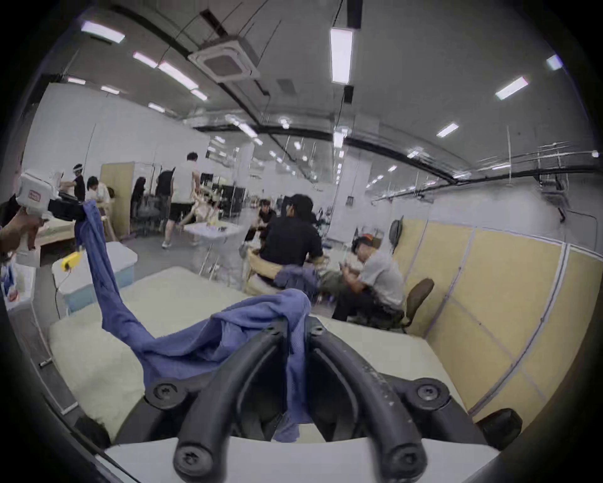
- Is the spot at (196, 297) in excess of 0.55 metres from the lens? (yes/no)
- yes
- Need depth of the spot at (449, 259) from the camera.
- approx. 1.37 metres
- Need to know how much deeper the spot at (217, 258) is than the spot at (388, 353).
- approx. 1.14 metres
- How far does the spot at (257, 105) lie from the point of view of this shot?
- approx. 6.27 metres
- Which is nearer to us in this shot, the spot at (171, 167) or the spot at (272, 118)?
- the spot at (171, 167)
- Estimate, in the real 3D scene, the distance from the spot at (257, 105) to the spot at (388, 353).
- approx. 9.00 metres
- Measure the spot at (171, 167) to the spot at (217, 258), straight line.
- approx. 3.87 metres
